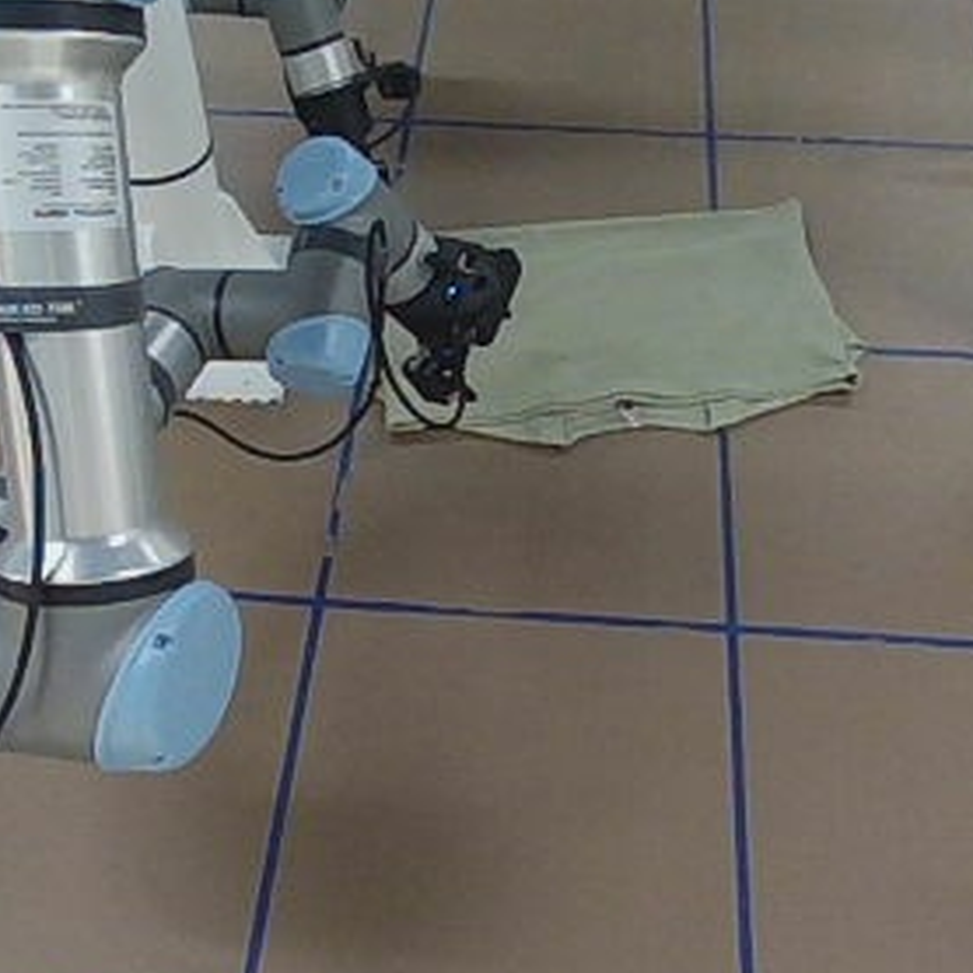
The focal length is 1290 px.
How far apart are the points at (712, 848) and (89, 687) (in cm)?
57.7
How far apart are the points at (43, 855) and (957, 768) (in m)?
0.799
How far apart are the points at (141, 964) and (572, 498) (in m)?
0.619
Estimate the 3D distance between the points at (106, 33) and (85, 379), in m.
0.171
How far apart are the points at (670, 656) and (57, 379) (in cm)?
68.1
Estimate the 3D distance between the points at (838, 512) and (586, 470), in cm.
26.1
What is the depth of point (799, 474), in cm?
135.3
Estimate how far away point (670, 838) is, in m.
1.112
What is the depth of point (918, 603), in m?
1.256
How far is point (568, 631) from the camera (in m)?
1.230
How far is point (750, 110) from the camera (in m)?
1.727
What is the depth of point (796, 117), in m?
1.721
